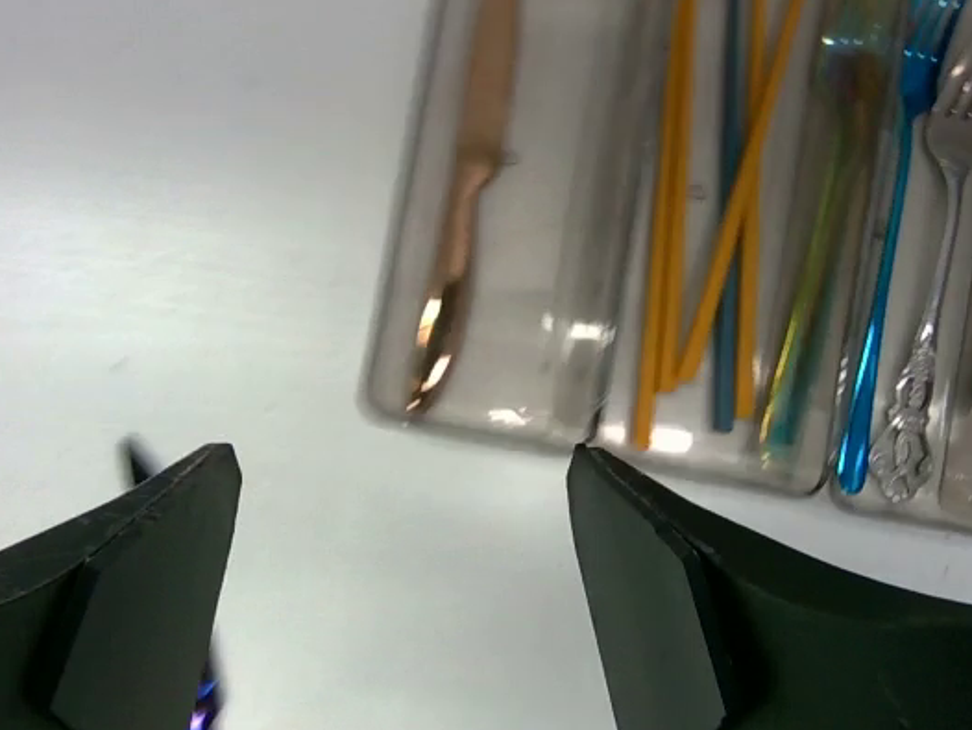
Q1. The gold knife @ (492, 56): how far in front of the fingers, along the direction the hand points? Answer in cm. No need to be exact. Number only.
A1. 22

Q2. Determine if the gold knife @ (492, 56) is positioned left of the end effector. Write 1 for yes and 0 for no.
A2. 0

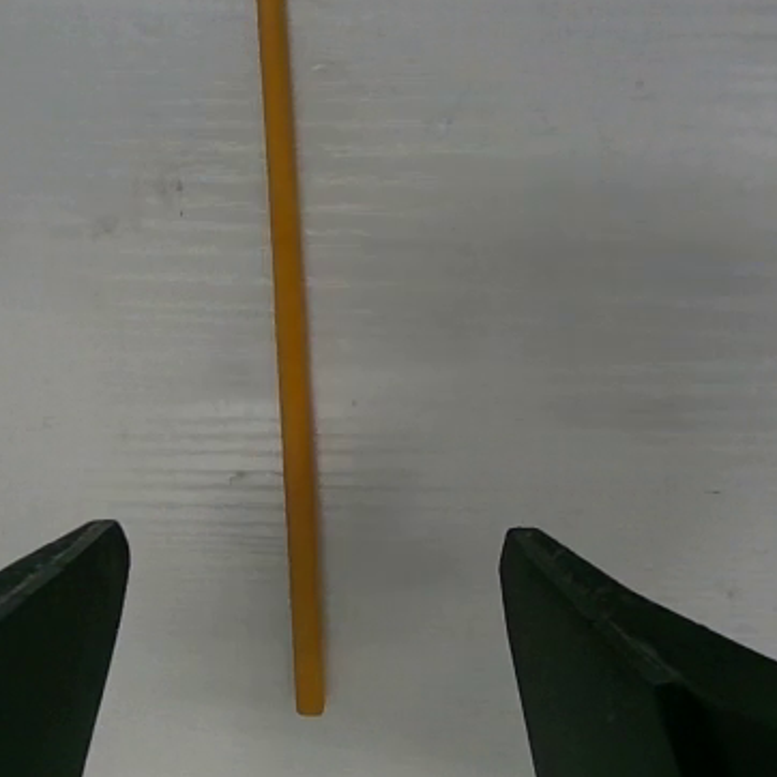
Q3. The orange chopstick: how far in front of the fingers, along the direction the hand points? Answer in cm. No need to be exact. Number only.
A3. 7

